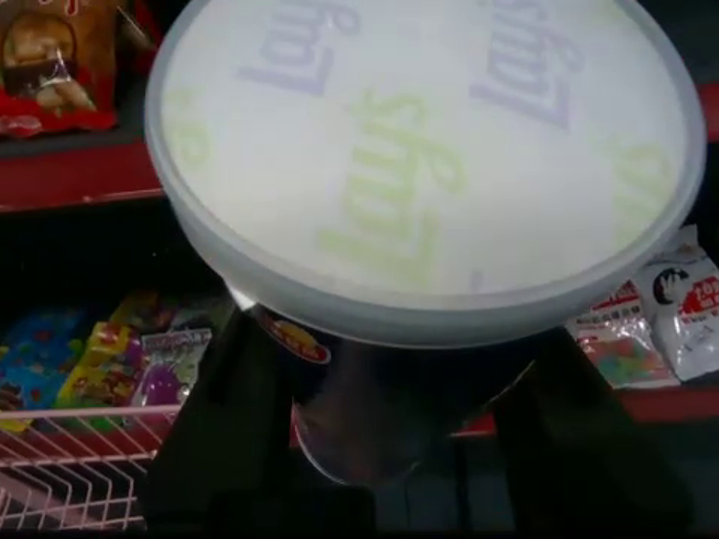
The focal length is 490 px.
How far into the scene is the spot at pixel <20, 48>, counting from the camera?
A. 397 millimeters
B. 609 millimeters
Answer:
A
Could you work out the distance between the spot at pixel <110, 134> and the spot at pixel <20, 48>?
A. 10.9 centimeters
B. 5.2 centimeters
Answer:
A
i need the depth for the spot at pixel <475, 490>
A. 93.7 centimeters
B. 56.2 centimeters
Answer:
A
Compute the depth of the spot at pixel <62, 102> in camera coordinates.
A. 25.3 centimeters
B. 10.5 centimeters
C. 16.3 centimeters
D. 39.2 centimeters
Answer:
D
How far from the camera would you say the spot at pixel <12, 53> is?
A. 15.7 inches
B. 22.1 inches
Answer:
A
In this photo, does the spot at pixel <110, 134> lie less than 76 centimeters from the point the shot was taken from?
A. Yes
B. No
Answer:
A
